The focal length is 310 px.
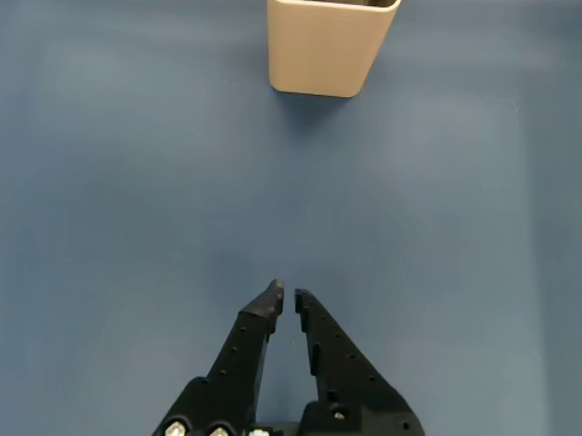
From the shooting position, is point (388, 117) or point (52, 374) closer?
point (52, 374)

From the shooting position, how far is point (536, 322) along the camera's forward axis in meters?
0.217

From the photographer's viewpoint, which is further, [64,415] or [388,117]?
[388,117]

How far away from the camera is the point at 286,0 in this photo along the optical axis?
17.9cm

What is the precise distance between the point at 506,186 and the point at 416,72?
0.114 meters

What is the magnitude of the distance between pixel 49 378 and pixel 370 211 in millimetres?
246

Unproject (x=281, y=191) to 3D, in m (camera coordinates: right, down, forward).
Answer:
(-0.008, -0.020, 0.231)

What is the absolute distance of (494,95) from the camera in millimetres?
258

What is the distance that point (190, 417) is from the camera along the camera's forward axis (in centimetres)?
7.5

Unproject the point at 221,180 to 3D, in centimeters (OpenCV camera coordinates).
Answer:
(-5.3, -2.8, 22.9)

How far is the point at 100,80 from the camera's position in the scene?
9.48 inches

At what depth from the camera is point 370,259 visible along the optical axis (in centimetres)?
22.2

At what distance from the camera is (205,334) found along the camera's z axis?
20.1 centimetres

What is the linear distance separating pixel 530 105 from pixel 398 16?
0.425 ft

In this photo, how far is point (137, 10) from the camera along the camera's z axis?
256 mm

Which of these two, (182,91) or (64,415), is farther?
(182,91)

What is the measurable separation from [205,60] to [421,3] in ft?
0.630
